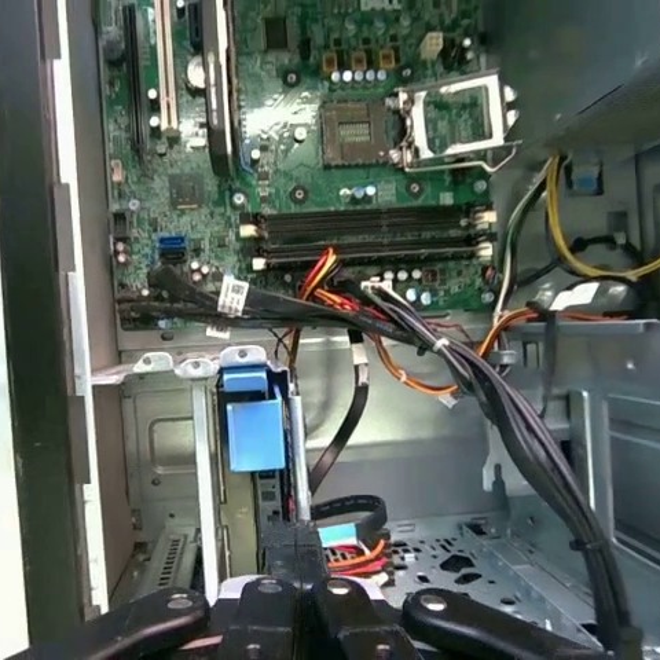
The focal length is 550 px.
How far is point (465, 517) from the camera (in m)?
0.369
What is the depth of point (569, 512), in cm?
23.8
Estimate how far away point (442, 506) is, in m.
0.370
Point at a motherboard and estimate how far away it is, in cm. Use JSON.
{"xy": [278, 127], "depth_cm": 34.8}
